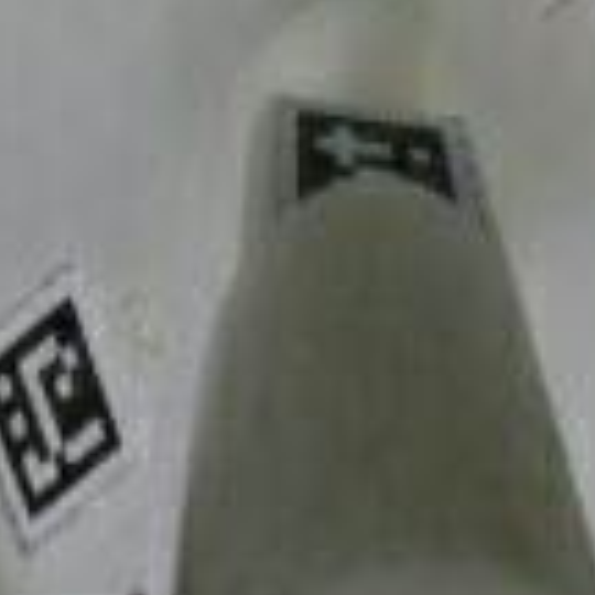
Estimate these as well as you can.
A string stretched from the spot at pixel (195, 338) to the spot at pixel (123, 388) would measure 1.5 centimetres.
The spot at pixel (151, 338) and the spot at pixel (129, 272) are 0.8 centimetres apart.
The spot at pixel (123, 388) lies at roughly 16.8 centimetres from the camera.
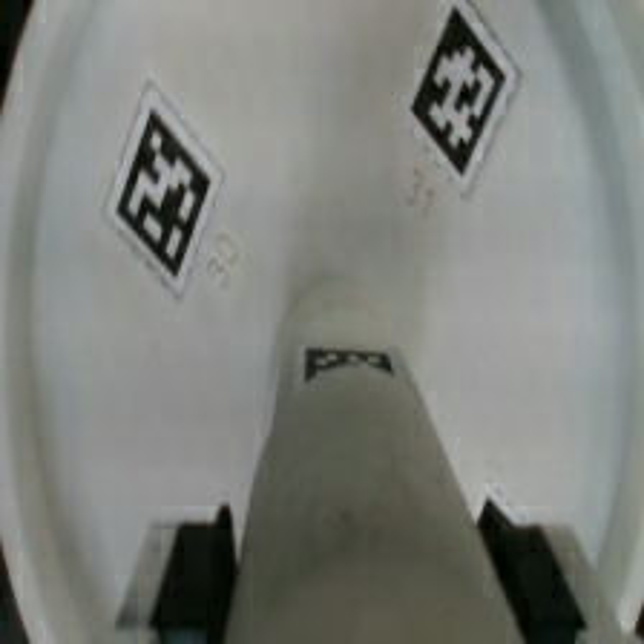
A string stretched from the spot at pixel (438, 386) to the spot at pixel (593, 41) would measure 7.0 centimetres.
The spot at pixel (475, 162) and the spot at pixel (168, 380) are 9.9 centimetres apart.
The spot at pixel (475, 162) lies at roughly 13.4 centimetres from the camera.
